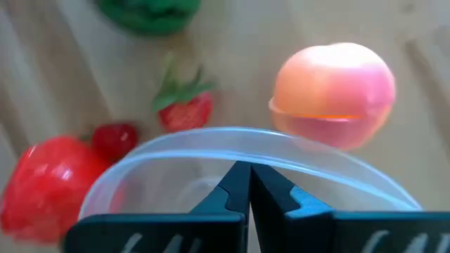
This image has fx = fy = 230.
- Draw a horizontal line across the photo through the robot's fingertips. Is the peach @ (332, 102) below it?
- No.
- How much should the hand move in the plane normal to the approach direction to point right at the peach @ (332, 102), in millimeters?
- Move 37 millimeters right and 29 millimeters up.
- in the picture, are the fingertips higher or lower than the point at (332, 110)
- The fingertips are lower in the picture.
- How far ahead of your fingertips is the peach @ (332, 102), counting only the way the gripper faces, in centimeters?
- Approximately 0.9 centimeters.
